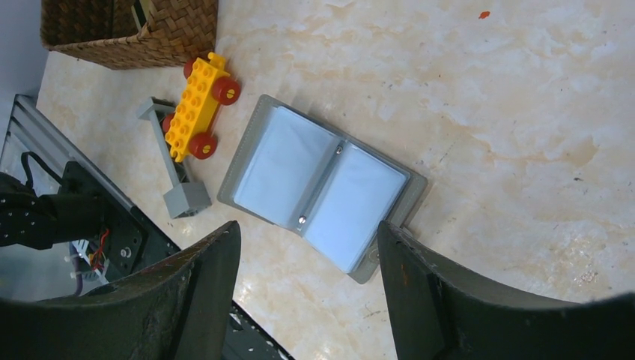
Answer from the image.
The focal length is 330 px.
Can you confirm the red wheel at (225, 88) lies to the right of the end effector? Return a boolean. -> False
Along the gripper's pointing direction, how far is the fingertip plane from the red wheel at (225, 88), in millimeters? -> 198 millimeters.
